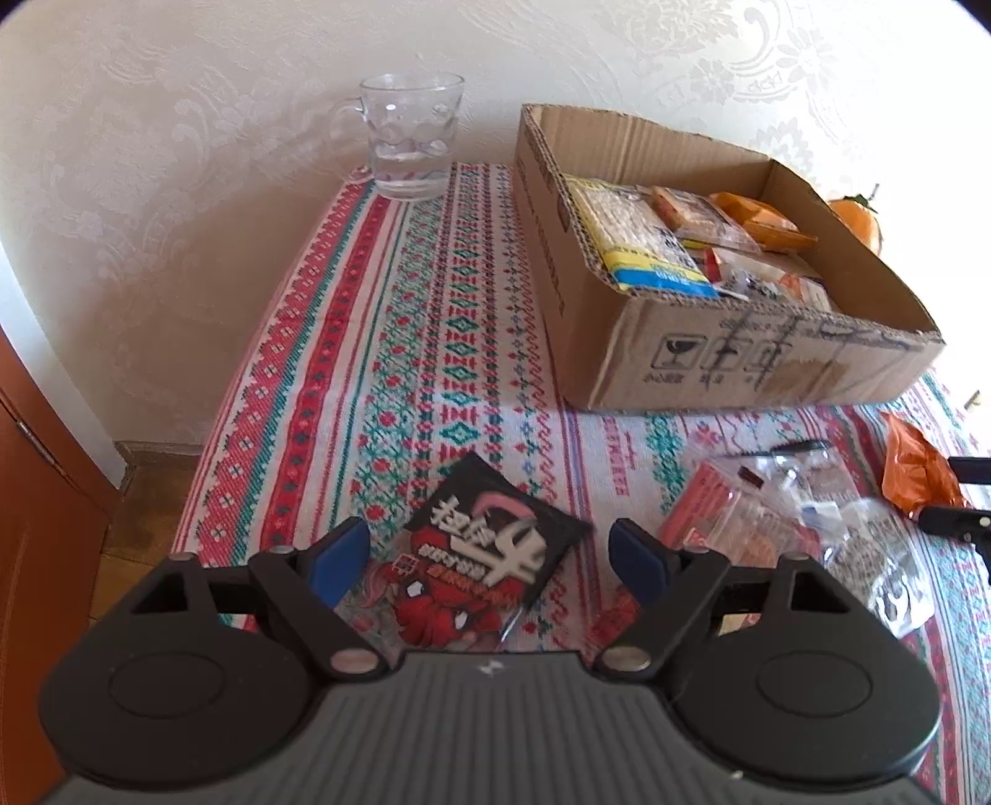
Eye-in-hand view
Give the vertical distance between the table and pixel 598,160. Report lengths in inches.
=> 1.4
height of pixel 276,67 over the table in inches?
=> 4.3
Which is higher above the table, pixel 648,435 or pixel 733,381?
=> pixel 733,381
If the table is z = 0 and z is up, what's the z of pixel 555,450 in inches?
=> 0.0
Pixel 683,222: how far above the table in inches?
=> 1.4
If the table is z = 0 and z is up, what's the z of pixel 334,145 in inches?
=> 0.9
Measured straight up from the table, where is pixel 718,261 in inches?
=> 1.1
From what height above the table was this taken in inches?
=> 6.3
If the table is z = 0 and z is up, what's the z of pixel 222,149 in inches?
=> 1.4
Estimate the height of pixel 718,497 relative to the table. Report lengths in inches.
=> 1.3
